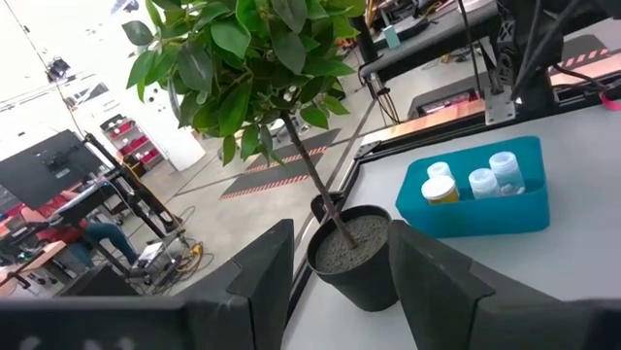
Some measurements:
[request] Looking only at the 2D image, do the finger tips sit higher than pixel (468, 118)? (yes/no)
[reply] No.
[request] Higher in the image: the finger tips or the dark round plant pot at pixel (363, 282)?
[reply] The finger tips are higher in the image.
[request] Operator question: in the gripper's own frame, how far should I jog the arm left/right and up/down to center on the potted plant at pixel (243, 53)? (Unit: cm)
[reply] It's 5.5 cm left and 6.1 cm up.
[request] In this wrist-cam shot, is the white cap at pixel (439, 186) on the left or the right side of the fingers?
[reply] Right, as far as I can tell.
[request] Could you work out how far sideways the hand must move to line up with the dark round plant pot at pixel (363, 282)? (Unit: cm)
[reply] It comes to 4.8 cm right.
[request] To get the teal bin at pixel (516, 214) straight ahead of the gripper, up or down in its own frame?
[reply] In gripper coordinates, the vertical direction toward the teal bin at pixel (516, 214) is down.
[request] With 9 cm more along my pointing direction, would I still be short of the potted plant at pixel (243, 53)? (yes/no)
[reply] Yes.
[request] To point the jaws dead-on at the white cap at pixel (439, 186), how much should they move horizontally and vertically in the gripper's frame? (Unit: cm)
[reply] The gripper should go 16.4 cm right and 10.4 cm down.
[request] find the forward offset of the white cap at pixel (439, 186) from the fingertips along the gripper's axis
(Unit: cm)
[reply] 31.1 cm ahead.
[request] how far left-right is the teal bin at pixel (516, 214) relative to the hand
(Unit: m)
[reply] Estimate: 0.233 m right.
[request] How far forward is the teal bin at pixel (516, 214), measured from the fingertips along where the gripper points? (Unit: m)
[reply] 0.241 m in the pointing direction.
